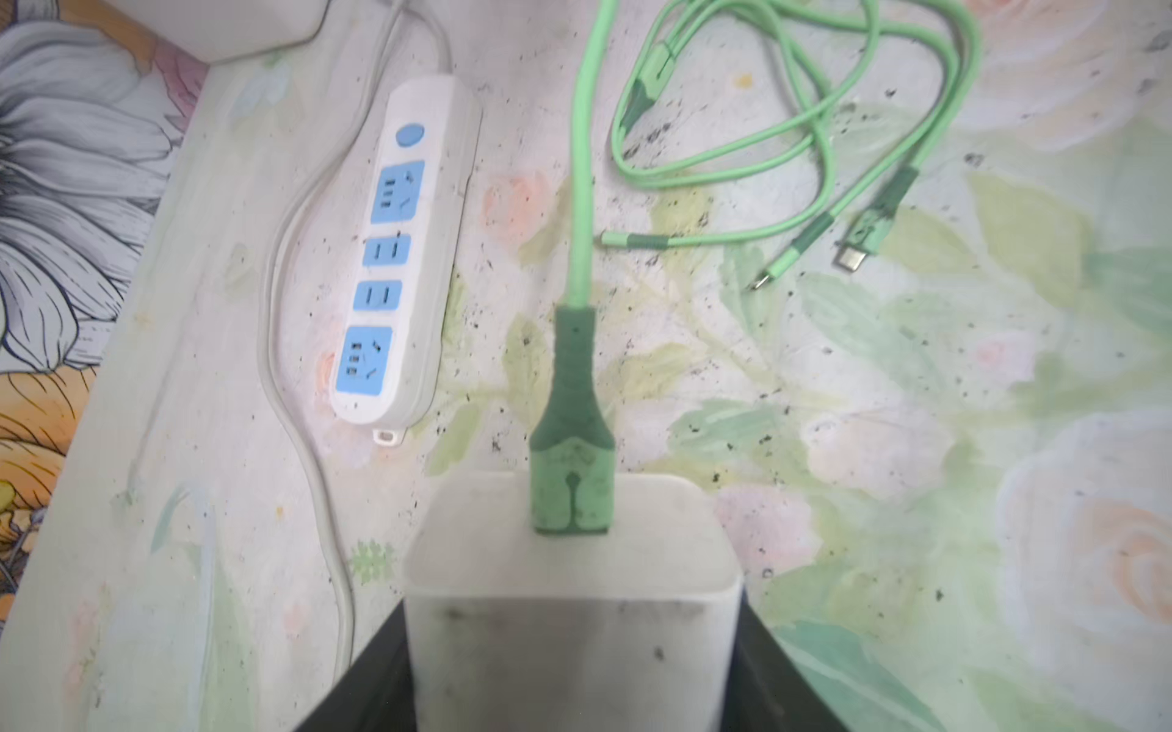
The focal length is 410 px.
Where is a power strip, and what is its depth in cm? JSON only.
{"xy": [388, 352], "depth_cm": 21.8}
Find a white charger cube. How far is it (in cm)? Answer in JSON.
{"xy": [596, 623], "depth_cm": 6.6}
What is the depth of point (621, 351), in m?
0.196
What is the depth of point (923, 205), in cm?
15.9
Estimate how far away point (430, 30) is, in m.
0.303
